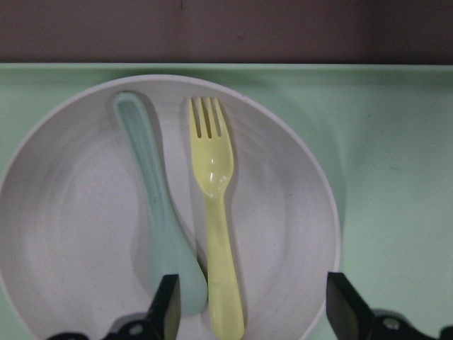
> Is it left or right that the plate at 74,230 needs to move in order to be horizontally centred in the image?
right
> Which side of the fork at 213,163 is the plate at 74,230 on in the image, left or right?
left
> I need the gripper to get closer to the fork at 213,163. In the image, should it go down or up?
up
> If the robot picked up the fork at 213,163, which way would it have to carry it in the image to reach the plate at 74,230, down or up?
down
